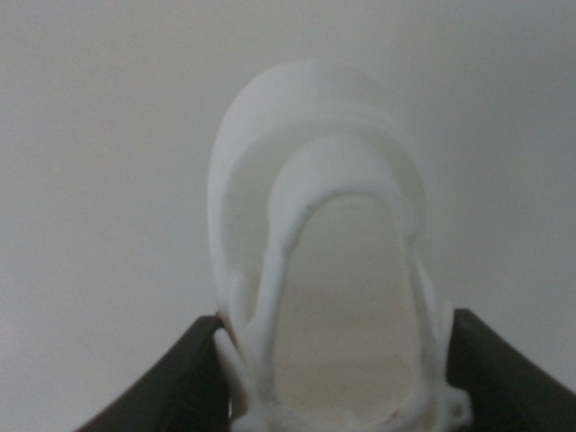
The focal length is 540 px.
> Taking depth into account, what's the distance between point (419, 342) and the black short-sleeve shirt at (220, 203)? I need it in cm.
Not in this picture
> How far is point (159, 39) from where the picture was taken? I need it in cm.
18.0 centimeters
> What's the length of the vector from point (340, 237) to point (3, 359)? I need it in cm.
13.8 centimeters
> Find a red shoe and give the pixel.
Not in this picture
> Can you see a shoe? Return a boolean.
True
